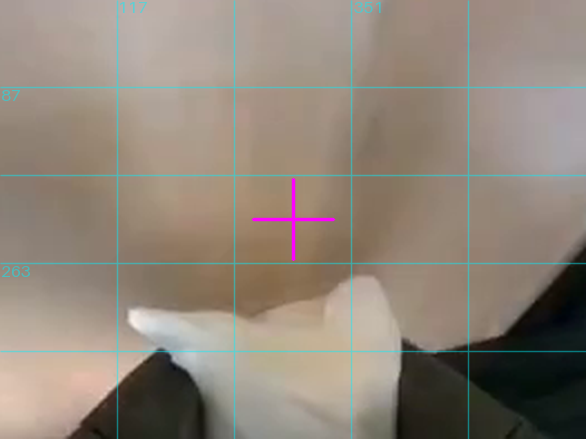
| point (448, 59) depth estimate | 3.1 in. |
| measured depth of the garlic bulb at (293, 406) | 3.5 in. |
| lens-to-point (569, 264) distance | 5.5 in. |
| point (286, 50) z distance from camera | 2.7 in. |
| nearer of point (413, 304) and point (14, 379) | Point (14, 379). |
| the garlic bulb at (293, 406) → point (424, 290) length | 1.9 in. |
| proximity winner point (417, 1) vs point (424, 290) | Point (417, 1). |
